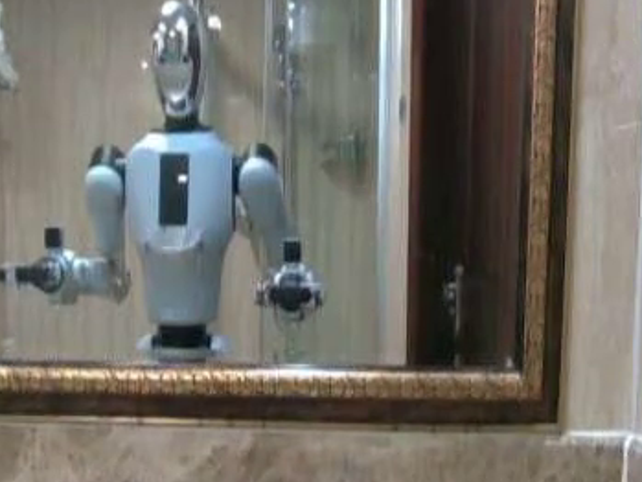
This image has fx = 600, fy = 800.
Point x=149, y=390 appears at a camera distance of 0.7 m.
Of point x=190, y=330 and point x=24, y=109, the camera is farther from point x=24, y=109.
Relative to the camera, point x=177, y=70 sits at a depth of 1.4 m.
